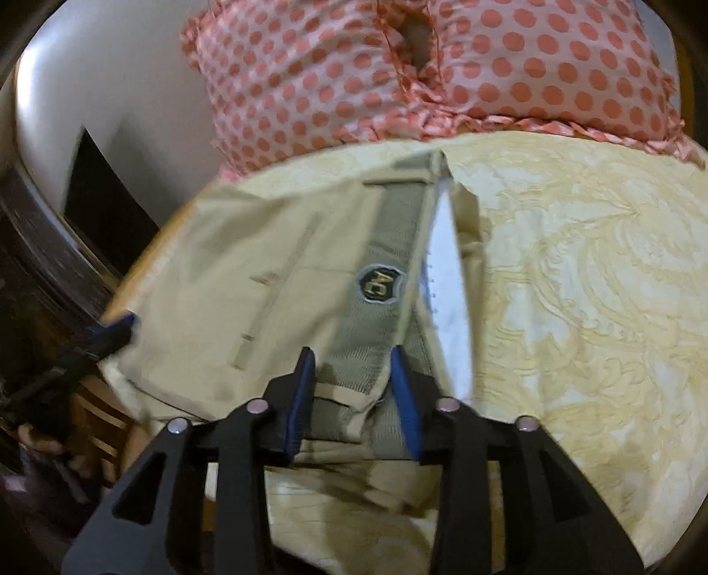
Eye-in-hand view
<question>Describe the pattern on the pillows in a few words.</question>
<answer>Orange-pink polka dots on pale pink</answer>
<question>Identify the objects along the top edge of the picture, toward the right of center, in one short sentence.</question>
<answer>They are pillows with ruffled edges.</answer>
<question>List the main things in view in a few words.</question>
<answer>Pillows, folded beige garment, yellow patterned sheet, gripper jaws</answer>
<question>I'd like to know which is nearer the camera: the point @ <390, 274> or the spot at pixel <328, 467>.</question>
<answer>the spot at pixel <328, 467></answer>
